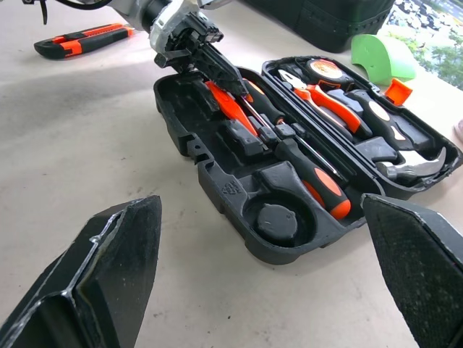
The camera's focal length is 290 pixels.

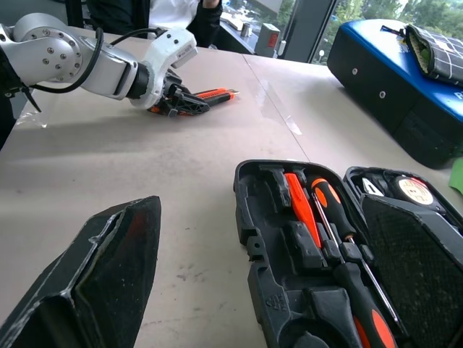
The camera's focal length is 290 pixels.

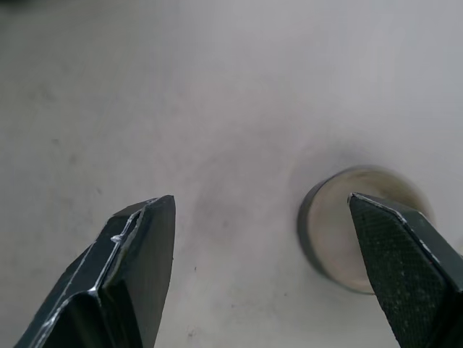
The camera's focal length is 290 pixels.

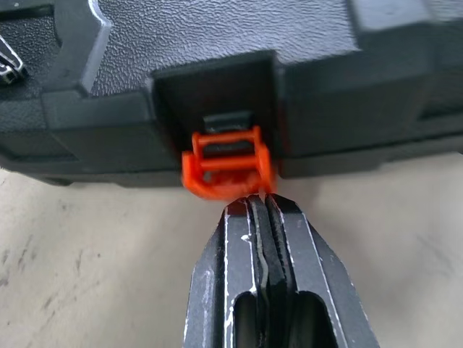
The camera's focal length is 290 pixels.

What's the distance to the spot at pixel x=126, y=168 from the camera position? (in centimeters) Somewhere near 10.6 cm.
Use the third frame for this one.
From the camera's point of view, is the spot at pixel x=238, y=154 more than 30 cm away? No.
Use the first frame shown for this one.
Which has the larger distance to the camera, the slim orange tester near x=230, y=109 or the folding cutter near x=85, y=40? It would be the folding cutter.
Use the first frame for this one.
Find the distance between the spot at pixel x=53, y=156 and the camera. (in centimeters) About 25.4 cm.
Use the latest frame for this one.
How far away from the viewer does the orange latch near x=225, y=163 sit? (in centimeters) It's roughly 8.6 cm from the lens.
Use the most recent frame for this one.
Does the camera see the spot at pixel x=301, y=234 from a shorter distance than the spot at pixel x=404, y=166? Yes.
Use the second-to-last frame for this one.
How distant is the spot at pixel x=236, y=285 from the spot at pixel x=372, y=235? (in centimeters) 6.3 cm
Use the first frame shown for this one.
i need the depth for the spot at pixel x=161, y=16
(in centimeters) About 28.3 cm from the camera.
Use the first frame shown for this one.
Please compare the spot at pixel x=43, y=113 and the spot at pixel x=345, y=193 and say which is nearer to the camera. The spot at pixel x=345, y=193 is in front.
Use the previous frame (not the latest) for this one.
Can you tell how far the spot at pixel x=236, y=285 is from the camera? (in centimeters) That's 12.4 cm.
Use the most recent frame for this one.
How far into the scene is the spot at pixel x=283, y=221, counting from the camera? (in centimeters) Roughly 7.2 cm.
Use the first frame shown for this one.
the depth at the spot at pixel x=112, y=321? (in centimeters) It's about 6.3 cm away.
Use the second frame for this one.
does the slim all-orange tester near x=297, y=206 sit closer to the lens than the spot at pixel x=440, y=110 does Yes.
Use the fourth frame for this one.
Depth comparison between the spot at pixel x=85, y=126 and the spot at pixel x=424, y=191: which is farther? The spot at pixel x=424, y=191 lies farther out.
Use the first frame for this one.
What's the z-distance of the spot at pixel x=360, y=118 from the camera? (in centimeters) It's about 34.6 cm away.
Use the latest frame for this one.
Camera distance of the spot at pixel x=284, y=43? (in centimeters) I'd estimate 6.9 cm.
